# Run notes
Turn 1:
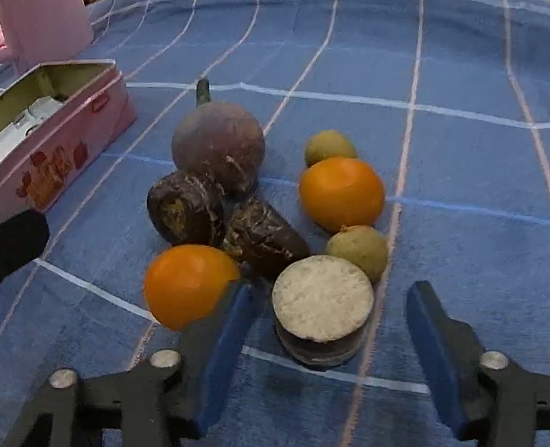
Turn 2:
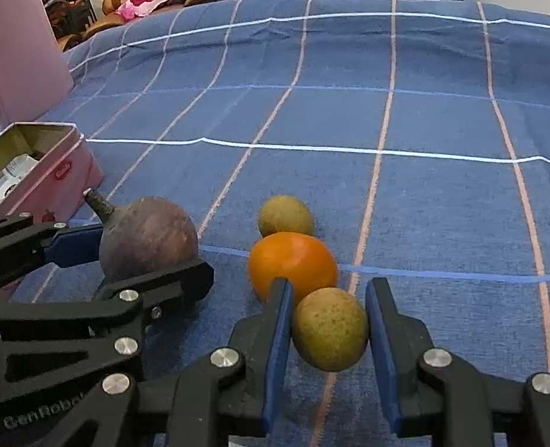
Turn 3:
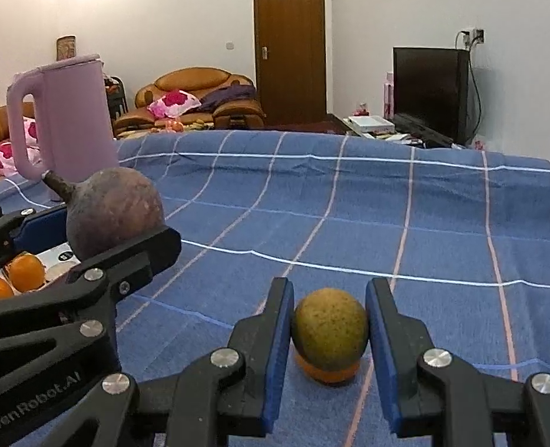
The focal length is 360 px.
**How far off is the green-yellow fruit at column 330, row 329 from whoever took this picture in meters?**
about 0.103 metres

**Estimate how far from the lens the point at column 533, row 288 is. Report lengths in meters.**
about 0.235 metres

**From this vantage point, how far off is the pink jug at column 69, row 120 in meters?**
about 0.471 metres

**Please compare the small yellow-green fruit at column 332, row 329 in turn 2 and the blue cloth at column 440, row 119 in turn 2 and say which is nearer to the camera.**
the small yellow-green fruit

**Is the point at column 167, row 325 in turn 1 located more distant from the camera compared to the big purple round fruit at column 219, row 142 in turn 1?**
nope

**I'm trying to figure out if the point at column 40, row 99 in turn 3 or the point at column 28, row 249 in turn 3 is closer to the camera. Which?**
the point at column 28, row 249 in turn 3

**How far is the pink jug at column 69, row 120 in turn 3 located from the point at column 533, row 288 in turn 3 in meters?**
about 0.610 metres

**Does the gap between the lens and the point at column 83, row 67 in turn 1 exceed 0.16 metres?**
yep

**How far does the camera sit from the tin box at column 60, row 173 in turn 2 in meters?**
about 0.224 metres

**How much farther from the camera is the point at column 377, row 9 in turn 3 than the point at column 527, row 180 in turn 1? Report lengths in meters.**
2.302 metres

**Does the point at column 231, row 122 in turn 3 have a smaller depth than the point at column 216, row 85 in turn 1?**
nope

